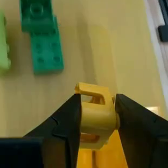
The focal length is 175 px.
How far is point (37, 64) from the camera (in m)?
0.173
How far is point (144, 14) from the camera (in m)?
0.263
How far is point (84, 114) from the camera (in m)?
0.089
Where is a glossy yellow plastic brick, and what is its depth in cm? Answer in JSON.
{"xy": [93, 115], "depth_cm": 8.9}
